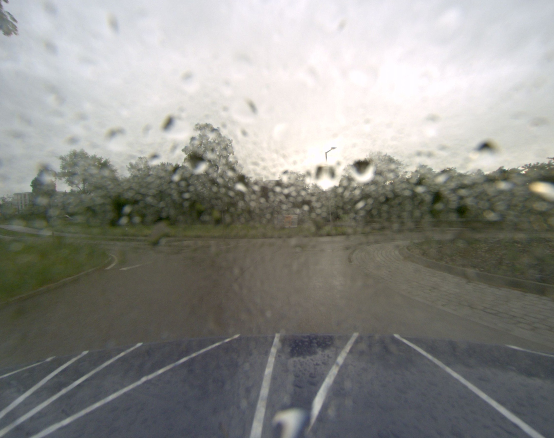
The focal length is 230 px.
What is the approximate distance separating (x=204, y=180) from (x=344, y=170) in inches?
1213

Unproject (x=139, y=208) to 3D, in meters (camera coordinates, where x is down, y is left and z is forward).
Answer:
(-2.17, 30.23, 50.88)

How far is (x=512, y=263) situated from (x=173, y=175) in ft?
187

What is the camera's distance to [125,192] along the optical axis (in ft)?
168

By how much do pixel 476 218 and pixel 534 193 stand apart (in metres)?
6.45

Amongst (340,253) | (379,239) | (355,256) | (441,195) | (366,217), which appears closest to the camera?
(355,256)

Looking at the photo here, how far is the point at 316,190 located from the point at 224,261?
194 ft

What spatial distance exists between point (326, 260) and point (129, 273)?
694 centimetres

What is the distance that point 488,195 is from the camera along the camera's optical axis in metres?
29.8

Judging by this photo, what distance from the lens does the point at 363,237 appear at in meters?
19.2

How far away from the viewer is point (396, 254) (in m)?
9.65

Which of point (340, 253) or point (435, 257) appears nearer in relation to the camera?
point (435, 257)

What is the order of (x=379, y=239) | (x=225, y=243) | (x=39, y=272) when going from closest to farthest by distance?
(x=39, y=272), (x=225, y=243), (x=379, y=239)

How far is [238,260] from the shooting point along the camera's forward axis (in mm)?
9814

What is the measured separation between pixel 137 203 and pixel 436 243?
200 feet

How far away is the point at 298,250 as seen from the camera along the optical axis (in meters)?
12.5

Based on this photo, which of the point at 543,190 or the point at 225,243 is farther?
the point at 543,190

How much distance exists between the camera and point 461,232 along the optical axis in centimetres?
2095

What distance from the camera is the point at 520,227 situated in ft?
75.7

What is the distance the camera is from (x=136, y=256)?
37.9 feet

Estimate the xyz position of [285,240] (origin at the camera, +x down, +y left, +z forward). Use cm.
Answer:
(183, -67, 1949)

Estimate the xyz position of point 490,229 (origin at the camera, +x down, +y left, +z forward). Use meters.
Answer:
(1.07, -21.31, 22.90)

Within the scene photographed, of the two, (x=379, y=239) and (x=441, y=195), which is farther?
(x=441, y=195)
